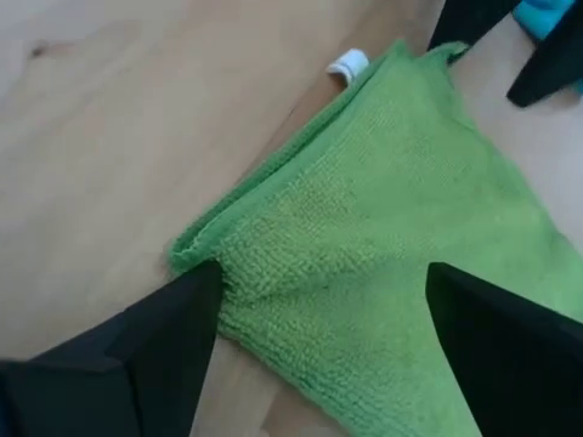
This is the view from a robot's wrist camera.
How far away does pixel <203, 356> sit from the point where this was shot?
9.9 cm.
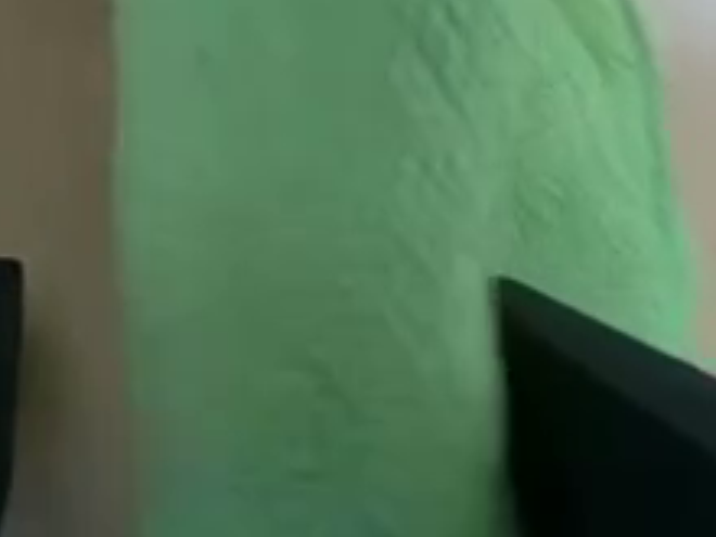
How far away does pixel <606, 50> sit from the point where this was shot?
14.0 cm.
